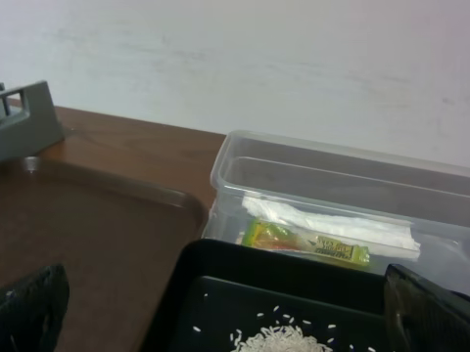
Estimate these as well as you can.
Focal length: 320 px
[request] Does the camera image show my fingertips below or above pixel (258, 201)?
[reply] In the camera image, the fingertips are below pixel (258, 201).
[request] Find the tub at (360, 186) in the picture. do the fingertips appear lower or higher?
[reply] In the picture, the fingertips appear lower than the tub at (360, 186).
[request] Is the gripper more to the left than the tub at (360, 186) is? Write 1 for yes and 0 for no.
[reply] 1
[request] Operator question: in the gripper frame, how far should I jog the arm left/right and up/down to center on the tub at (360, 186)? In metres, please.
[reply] Shift 0.166 m right and 0.099 m down.
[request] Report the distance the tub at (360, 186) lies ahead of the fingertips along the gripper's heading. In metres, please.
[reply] The tub at (360, 186): 0.269 m.
